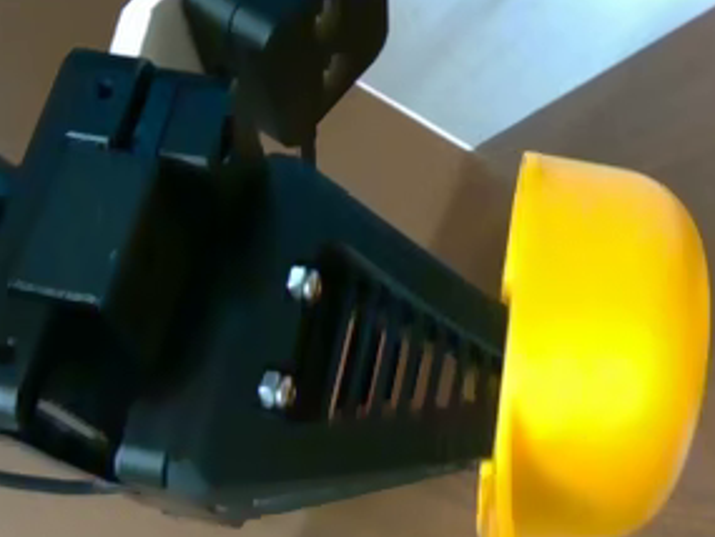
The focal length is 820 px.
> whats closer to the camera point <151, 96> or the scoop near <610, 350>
the scoop near <610, 350>
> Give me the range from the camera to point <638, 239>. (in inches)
4.5 inches
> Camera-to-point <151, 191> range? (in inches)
5.3 inches
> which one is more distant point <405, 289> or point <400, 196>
point <400, 196>
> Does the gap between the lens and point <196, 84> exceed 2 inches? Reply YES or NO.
YES
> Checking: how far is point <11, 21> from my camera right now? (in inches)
35.5 inches
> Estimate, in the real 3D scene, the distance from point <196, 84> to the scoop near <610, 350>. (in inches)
3.2 inches
